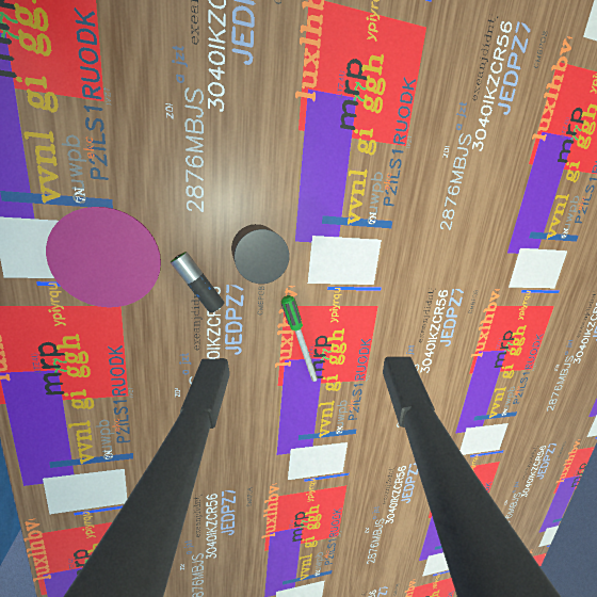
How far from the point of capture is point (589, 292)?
530 millimetres

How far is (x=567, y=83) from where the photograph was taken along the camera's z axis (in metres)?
0.404

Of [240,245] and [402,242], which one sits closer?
[240,245]

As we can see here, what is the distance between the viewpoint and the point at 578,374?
0.591 m

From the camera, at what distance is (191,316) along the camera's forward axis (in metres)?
0.379

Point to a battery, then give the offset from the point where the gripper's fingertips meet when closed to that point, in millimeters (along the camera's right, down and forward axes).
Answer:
(197, 281), offset (-110, -40, 239)

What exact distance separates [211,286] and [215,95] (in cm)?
19.0

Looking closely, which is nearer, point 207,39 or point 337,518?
point 207,39

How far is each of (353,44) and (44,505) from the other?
0.647 meters

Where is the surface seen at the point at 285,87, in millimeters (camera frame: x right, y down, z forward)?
(-13, -213, 329)

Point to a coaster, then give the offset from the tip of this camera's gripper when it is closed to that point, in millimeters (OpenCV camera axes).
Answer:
(103,257), offset (-202, -65, 224)

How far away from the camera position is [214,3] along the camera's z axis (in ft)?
0.963

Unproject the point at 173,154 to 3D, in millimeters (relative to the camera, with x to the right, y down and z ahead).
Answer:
(-124, -143, 323)

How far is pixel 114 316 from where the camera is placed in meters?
0.358

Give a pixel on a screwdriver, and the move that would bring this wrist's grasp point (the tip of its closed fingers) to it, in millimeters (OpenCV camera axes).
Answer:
[295, 325], offset (-6, 11, 289)

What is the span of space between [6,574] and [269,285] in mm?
1751

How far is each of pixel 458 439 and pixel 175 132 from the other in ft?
2.043

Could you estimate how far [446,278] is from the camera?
0.452m

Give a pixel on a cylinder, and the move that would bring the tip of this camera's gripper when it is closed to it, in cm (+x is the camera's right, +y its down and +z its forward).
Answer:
[259,254], offset (-4.2, -6.7, 21.8)

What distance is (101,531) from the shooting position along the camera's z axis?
1.456 feet

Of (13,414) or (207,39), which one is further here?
(13,414)
